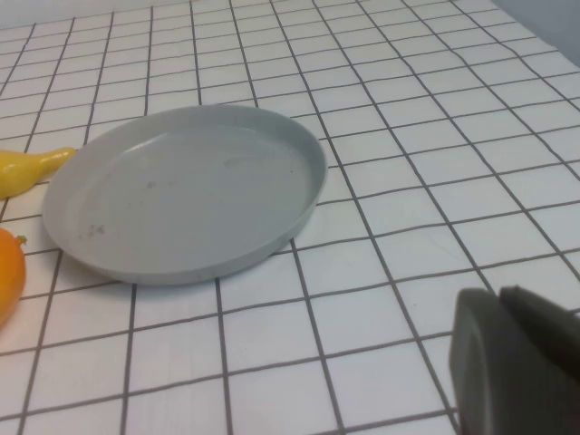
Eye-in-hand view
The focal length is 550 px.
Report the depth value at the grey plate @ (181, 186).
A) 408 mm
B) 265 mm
A
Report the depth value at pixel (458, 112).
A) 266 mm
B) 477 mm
B
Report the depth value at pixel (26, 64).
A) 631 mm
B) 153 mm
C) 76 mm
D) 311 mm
A
